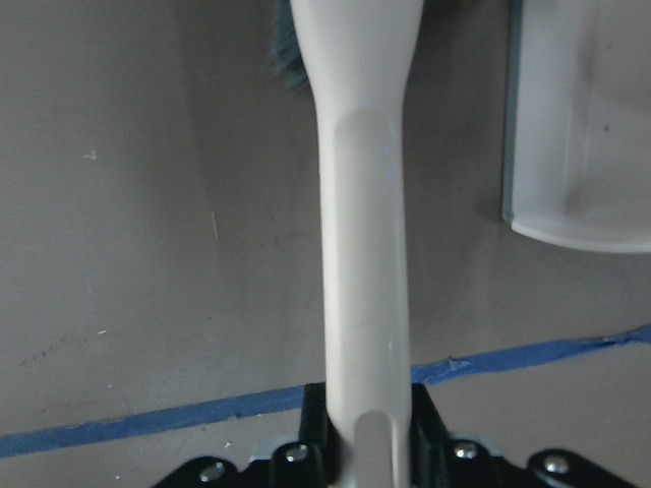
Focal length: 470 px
Question: Compute the depth difference, point (563, 428) minus point (218, 20). Round it. Use a full sentence.
Answer: The front-to-back separation from point (218, 20) back to point (563, 428) is 4cm.

Question: Tell me the distance from the camera to point (271, 232). Round it. Use a full sentence.
Answer: Point (271, 232) appears at a camera distance of 19cm.

Question: How far does the camera sit from point (78, 339)? Round it. Use a full sentence.
Answer: Point (78, 339) sits 19cm from the camera.

